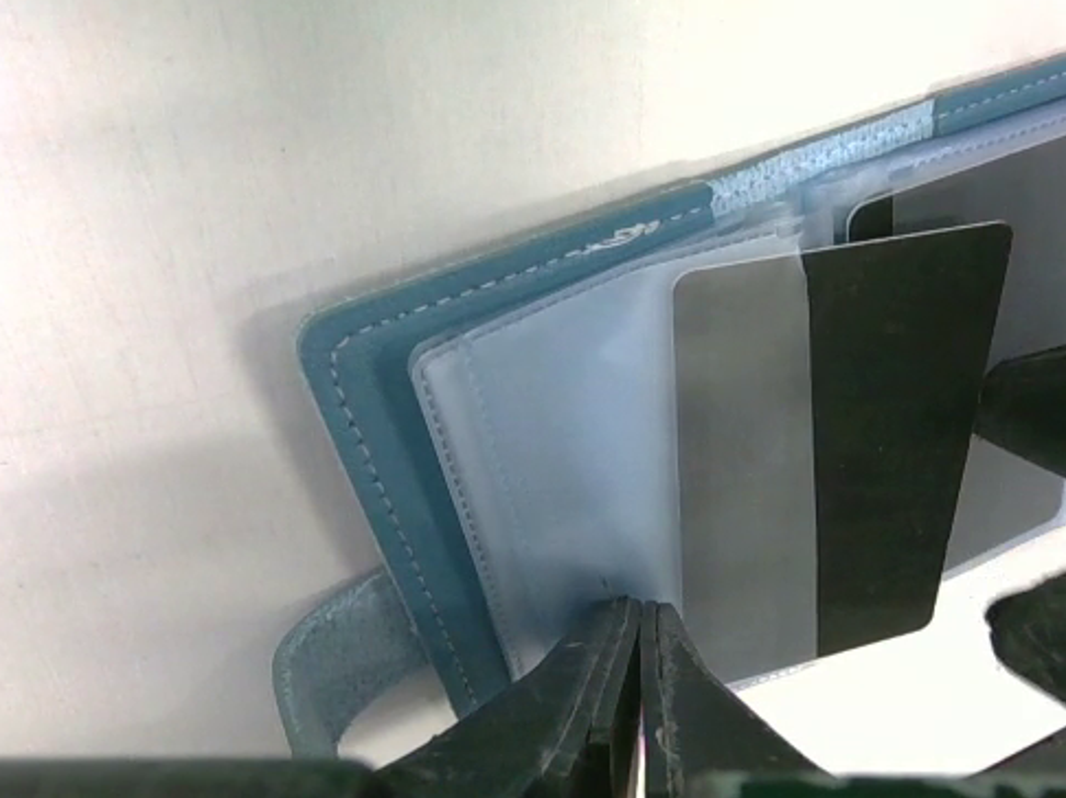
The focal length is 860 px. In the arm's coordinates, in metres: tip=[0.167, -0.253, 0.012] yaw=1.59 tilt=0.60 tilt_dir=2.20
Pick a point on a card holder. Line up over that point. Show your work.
Card holder: pixel (422, 470)
Where the gripper would land: (627, 598)
Gap right in the picture ≈ -0.033 m
Gap up in the picture ≈ 0.039 m
Picture right, in the arm's axes = (cos(yaw), sin(yaw)) = (cos(1.59), sin(1.59)) = (-0.019, 1.000)
Picture up, in the arm's axes = (-sin(yaw), cos(yaw)) = (-1.000, -0.019)
Move = gap right · picture right + gap up · picture up = -0.033 · (-0.019, 1.000) + 0.039 · (-1.000, -0.019) = (-0.038, -0.034) m
Target = tip + move = (0.167, -0.253) + (-0.038, -0.034) = (0.129, -0.287) m
Distance to move = √((-0.038)² + (-0.034)²) = 0.051 m
Lined up already (within 0.02 m)? 0.051 ≥ 0.02, so no
